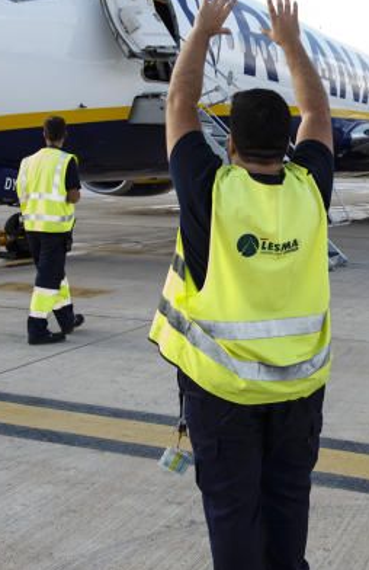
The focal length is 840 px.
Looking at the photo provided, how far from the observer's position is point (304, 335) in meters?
2.37

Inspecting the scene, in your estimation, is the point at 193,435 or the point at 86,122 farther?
the point at 86,122

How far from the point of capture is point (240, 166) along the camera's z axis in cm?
234

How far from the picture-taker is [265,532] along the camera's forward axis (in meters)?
2.49

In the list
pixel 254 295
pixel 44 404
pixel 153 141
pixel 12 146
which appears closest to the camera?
pixel 254 295

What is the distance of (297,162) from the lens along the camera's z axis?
249 centimetres

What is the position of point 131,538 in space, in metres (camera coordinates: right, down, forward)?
(-0.18, 0.88, 2.98)

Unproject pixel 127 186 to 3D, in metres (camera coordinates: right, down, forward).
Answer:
(-1.07, -1.83, 15.62)

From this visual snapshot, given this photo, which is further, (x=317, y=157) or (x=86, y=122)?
(x=86, y=122)

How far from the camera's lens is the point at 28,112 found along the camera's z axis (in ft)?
28.1

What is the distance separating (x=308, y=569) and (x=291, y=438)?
445 millimetres

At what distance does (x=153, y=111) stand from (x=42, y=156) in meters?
3.55

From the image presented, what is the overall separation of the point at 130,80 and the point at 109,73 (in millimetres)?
305

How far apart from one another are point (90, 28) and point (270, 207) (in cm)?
748

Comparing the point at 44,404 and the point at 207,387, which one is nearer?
the point at 207,387

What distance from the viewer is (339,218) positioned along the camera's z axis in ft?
57.4

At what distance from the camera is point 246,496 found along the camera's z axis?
2331mm

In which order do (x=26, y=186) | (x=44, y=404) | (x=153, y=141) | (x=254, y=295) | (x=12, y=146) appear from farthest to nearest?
1. (x=153, y=141)
2. (x=12, y=146)
3. (x=26, y=186)
4. (x=44, y=404)
5. (x=254, y=295)

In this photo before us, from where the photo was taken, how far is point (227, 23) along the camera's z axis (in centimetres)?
1112

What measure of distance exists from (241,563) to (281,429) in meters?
0.37

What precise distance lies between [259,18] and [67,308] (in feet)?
26.5

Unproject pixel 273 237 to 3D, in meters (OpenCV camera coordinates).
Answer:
(0.24, -0.13, 2.23)

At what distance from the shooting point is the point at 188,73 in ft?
7.75
